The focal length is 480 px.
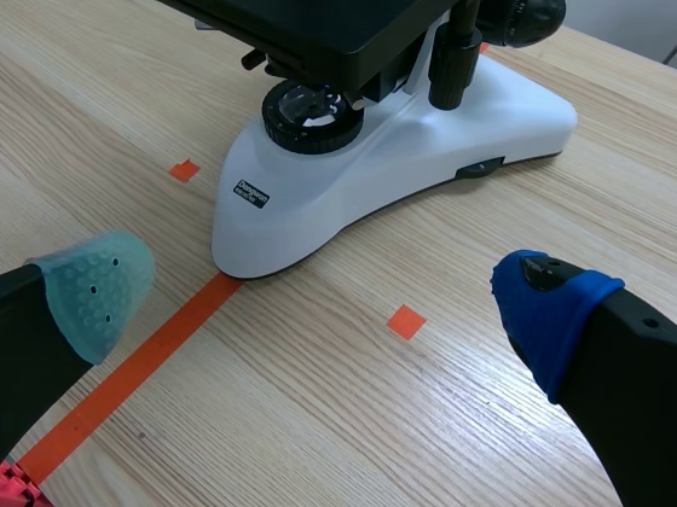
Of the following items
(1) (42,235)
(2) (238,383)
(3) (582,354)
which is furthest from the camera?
(1) (42,235)

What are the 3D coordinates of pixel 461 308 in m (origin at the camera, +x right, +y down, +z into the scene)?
(0.083, 0.037, 0.318)

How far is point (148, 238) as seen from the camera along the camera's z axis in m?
0.350

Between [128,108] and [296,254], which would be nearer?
[296,254]

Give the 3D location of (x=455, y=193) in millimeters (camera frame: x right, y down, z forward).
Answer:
(93, -48, 375)

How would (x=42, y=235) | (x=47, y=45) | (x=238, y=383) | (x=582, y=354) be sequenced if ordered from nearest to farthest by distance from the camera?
(x=582, y=354), (x=238, y=383), (x=42, y=235), (x=47, y=45)

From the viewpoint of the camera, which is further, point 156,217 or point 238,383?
point 156,217

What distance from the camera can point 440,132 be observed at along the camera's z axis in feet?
1.084

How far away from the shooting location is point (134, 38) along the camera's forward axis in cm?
48.6

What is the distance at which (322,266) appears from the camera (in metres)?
0.337

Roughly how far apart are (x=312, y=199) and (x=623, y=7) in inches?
52.41

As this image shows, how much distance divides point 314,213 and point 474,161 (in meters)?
0.140

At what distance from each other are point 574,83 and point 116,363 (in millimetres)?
466

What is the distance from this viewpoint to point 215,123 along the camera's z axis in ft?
1.362

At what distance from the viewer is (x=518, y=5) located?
280mm

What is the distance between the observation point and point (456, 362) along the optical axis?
297 mm

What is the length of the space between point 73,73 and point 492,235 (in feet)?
1.357

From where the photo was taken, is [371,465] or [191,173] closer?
[371,465]

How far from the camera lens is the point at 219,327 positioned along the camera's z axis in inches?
12.25

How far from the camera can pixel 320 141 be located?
0.290 meters

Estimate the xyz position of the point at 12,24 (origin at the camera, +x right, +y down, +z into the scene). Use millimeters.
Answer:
(-338, -238, 499)

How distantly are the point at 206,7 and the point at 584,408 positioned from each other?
194 millimetres

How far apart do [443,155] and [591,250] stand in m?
0.133
